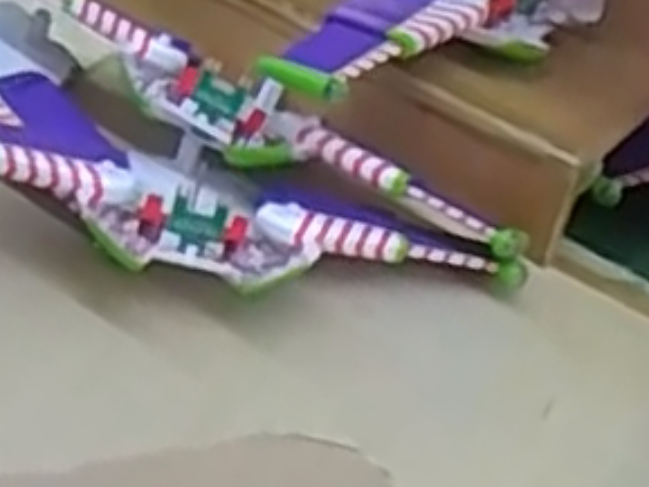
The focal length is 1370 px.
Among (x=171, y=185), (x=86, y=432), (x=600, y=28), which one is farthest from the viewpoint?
(x=600, y=28)

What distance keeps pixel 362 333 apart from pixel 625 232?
226 mm

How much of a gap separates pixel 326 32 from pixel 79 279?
0.16 metres

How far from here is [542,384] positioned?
0.59 m

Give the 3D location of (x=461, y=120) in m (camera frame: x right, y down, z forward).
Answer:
(0.062, -0.056, 0.627)

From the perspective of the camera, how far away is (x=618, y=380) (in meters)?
0.60

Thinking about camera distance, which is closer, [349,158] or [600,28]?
[349,158]

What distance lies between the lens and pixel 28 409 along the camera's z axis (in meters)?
0.52

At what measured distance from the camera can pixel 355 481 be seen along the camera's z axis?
1.743 ft

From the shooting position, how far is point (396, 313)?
592 millimetres

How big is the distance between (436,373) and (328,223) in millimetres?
77

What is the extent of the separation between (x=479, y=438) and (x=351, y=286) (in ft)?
0.28

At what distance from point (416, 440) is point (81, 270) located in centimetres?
15.6

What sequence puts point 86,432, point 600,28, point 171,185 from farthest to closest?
1. point 600,28
2. point 171,185
3. point 86,432

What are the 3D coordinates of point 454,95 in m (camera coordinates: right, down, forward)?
(0.060, -0.068, 0.636)

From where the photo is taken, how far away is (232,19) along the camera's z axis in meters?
0.69

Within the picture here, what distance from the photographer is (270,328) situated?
57.0cm

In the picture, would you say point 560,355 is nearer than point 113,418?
No

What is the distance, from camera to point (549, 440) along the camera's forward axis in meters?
0.56

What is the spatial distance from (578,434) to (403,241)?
0.11m

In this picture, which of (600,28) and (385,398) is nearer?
(385,398)

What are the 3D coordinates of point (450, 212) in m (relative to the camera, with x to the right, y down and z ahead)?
(0.055, -0.014, 0.610)

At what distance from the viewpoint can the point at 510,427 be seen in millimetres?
564
